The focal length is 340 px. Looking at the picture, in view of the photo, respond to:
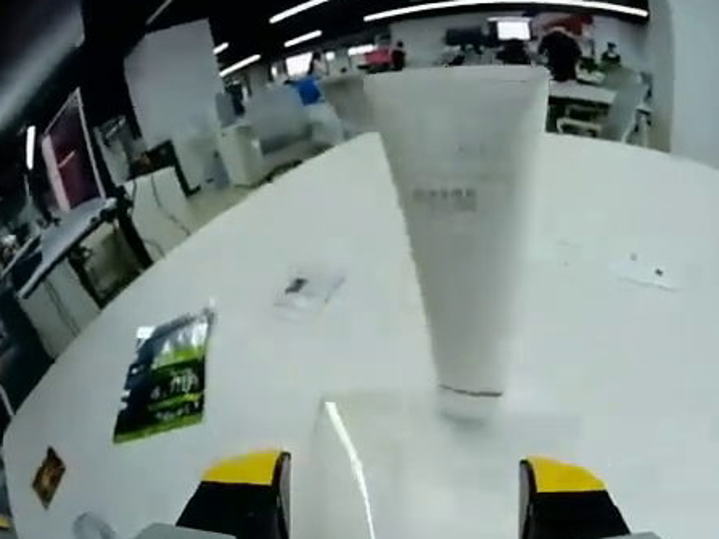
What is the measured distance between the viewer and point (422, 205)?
0.384 feet

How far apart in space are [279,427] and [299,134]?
259.5 centimetres

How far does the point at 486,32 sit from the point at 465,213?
5.007 m

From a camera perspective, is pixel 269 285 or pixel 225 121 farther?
pixel 225 121

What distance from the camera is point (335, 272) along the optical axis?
0.358 m

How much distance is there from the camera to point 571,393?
0.582ft

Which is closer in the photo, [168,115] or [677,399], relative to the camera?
[677,399]

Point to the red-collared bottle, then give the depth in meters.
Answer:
(340, 520), 0.150 meters

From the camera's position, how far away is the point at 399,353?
24.6cm

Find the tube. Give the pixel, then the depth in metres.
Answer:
(457, 214), 0.112 metres

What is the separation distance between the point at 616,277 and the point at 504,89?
26.5 centimetres

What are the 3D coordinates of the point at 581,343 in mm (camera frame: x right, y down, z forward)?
(162, 52, 207)

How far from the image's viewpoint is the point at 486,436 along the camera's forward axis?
0.172 metres

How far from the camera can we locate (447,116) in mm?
97

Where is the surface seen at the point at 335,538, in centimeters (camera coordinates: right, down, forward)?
(-1.7, 14.2, 14.1)

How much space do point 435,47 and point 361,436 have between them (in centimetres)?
513.3

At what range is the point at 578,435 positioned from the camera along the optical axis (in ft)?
0.502

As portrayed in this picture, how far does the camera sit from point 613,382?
6.77 inches

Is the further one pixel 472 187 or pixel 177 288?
pixel 177 288
